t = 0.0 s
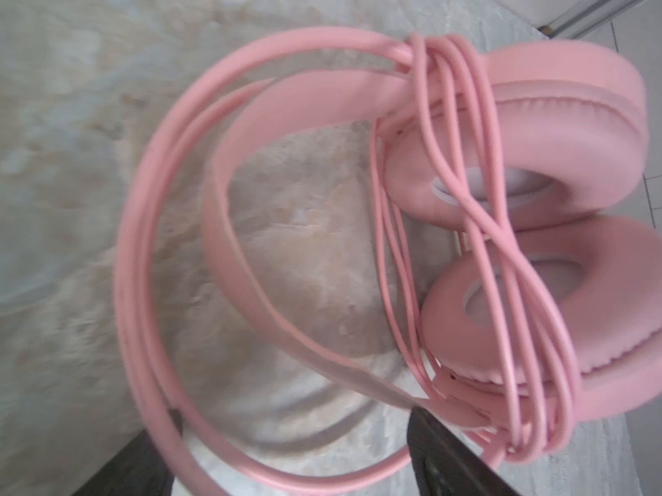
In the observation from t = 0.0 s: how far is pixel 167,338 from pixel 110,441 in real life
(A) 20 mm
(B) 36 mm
(B)
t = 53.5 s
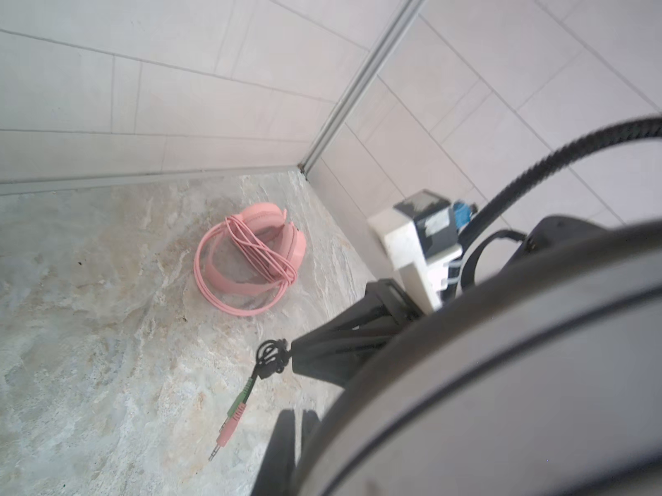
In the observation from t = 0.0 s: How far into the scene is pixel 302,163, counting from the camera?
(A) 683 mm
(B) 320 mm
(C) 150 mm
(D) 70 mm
(C)
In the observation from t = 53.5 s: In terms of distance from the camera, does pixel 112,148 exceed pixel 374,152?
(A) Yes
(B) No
(B)
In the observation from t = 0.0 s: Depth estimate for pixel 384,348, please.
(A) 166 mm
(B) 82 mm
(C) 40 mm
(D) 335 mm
(A)
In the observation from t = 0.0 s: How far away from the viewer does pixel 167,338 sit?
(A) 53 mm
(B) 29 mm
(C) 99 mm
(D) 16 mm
(C)
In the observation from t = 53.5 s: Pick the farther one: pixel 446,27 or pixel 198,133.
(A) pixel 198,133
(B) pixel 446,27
(B)
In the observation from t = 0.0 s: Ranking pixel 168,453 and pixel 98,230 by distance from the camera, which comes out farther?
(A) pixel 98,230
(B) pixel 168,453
(A)
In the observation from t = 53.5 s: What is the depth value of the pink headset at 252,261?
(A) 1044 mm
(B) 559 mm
(B)
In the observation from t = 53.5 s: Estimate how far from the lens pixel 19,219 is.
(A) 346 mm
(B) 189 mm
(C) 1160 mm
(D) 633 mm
(A)
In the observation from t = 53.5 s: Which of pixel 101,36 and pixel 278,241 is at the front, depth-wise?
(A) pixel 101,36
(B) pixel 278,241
(A)
